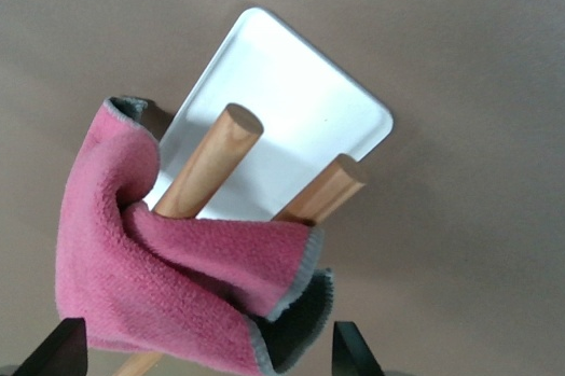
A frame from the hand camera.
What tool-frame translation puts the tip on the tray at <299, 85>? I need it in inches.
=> 1.8 inches right, 4.5 inches up and 3.5 inches forward
